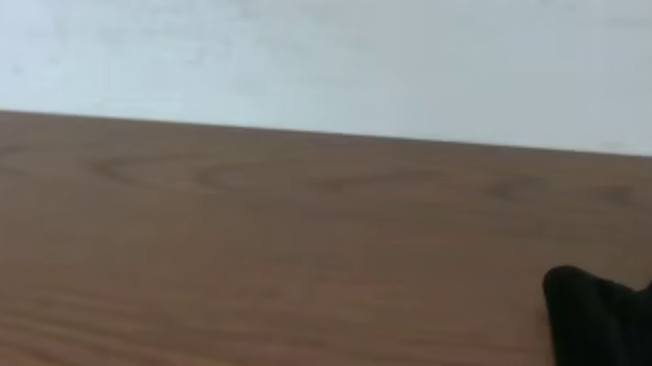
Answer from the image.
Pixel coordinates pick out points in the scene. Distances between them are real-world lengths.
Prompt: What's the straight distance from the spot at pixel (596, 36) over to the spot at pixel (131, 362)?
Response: 431 millimeters

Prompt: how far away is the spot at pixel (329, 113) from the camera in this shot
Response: 629 millimeters

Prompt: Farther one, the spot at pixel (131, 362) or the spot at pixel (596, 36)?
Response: the spot at pixel (596, 36)

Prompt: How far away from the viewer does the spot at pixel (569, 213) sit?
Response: 496 millimeters

